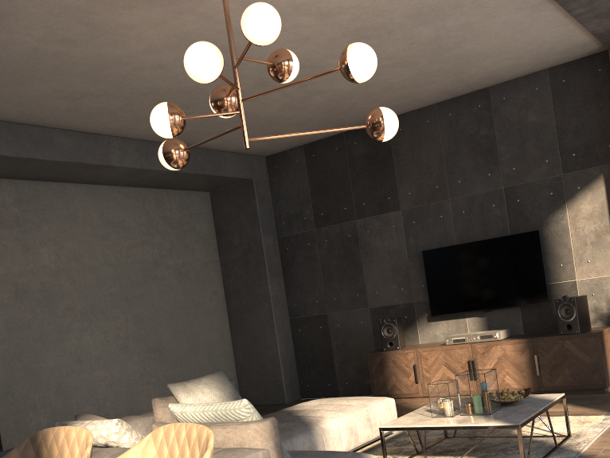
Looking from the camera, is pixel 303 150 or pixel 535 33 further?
pixel 303 150

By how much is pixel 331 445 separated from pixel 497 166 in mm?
3721

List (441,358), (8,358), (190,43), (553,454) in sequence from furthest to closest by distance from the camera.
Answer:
1. (441,358)
2. (8,358)
3. (190,43)
4. (553,454)

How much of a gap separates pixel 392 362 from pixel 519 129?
2653 mm

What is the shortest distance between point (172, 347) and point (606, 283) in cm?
470

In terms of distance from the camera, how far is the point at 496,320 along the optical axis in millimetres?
7154

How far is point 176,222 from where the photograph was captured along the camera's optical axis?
27.9ft

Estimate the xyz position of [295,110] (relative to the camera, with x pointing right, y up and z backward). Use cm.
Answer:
(-10, 114, -708)

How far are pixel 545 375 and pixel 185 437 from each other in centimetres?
490

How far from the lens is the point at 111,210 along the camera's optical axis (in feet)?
25.4

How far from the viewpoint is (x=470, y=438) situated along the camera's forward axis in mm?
4967

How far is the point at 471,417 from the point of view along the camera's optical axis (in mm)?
4245

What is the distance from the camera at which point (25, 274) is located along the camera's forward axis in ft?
22.2

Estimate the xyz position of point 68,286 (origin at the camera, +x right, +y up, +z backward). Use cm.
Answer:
(-239, -58, -712)

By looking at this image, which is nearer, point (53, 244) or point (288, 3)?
point (288, 3)

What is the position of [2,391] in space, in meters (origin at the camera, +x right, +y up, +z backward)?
(-2.76, -1.48, -6.32)

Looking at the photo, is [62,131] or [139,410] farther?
[139,410]

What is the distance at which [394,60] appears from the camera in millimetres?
6050

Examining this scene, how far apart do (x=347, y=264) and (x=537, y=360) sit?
2605mm

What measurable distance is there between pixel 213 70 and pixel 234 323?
5767 mm

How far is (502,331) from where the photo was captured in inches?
264

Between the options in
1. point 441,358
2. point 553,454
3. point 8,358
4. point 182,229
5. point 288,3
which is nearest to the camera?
point 553,454

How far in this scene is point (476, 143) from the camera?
7319mm
